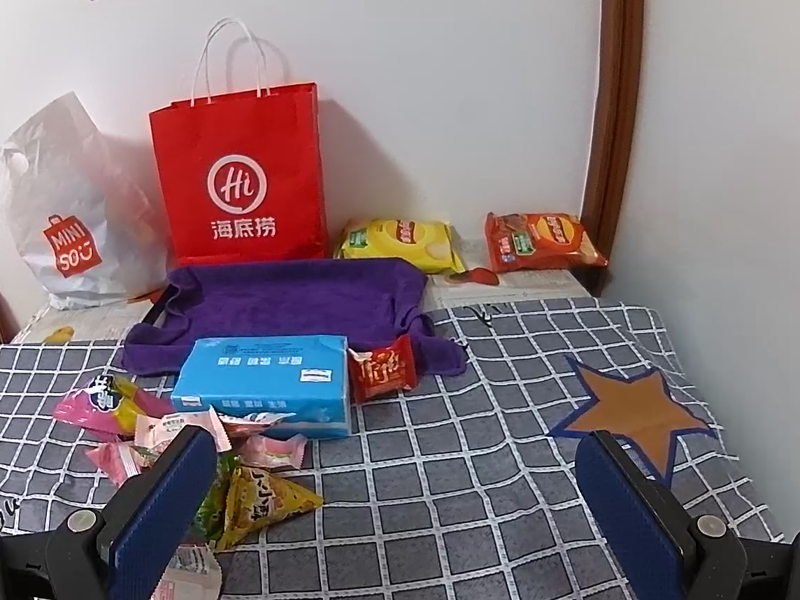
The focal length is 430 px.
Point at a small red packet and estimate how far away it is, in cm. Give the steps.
Position in the image: (384, 378)
Edge pixels: (378, 348), (387, 395)
Size in the image = sqrt((387 - 378)^2 + (395 - 348)^2) = 48 px
Real size ≈ 4.6 cm
Distance = focal length * real size / size in the image = 430 * 4.6 / 48 = 41.2 cm
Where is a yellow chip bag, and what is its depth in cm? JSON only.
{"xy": [398, 245], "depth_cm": 63.2}
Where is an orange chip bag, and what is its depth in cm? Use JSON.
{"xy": [545, 242], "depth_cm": 65.6}
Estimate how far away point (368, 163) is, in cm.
65.0
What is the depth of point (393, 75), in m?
0.58
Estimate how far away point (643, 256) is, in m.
0.61
